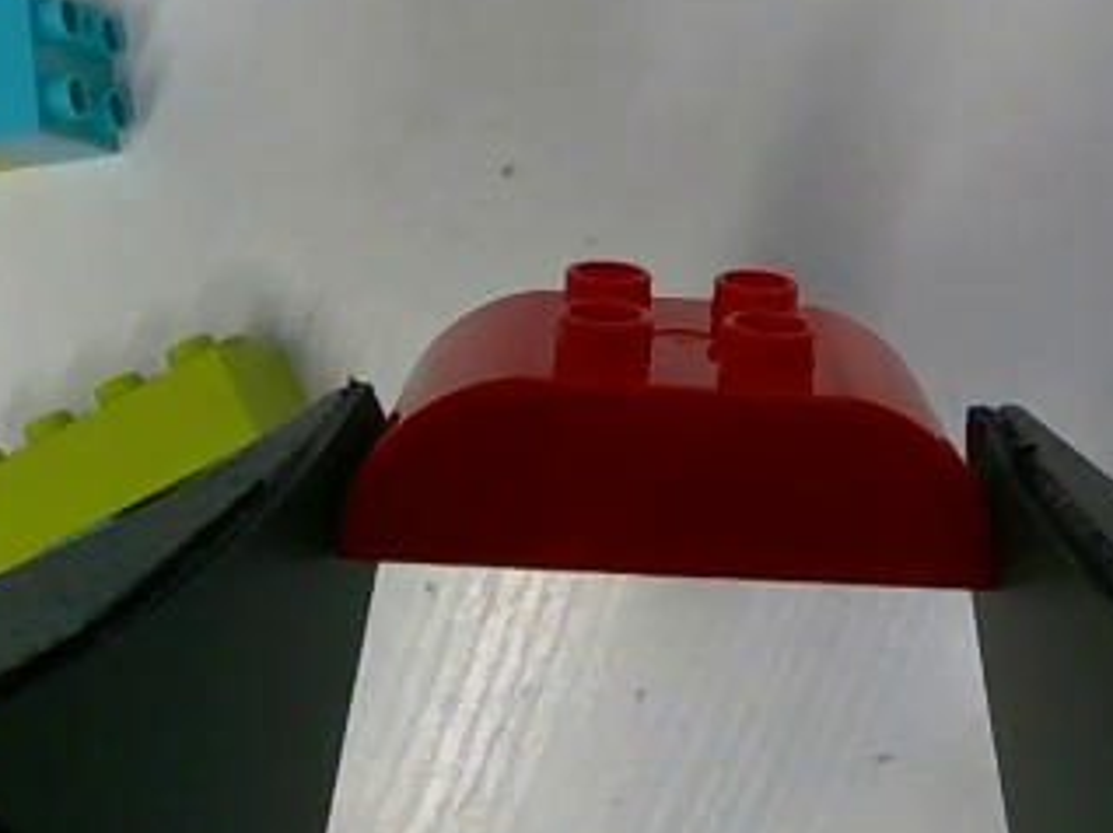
From end to end, how long is the small red lego? Roughly is fine. Tell me briefly.
Answer:
It's 5 cm long.
